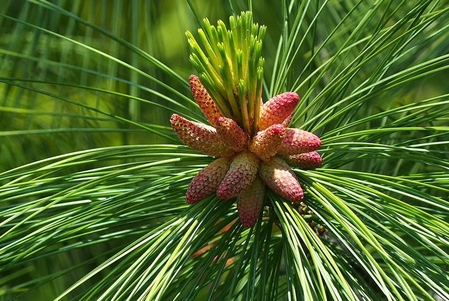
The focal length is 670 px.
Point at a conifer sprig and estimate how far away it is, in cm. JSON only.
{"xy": [231, 66], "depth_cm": 26.4}
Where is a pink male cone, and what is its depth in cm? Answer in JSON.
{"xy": [199, 137], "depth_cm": 27.3}
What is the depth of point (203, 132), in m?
0.27
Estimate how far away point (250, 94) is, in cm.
26.7
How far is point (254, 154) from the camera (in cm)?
27.8
